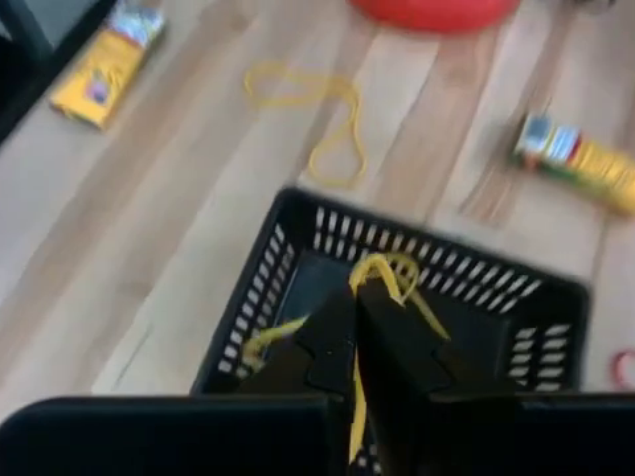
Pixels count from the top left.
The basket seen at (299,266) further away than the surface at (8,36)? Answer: no
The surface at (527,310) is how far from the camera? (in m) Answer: about 0.22m
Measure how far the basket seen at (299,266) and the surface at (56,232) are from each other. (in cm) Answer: about 15cm
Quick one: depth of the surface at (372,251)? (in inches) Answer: about 9in
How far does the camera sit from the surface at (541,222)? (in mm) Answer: about 265mm
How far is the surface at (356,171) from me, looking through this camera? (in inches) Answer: about 11in
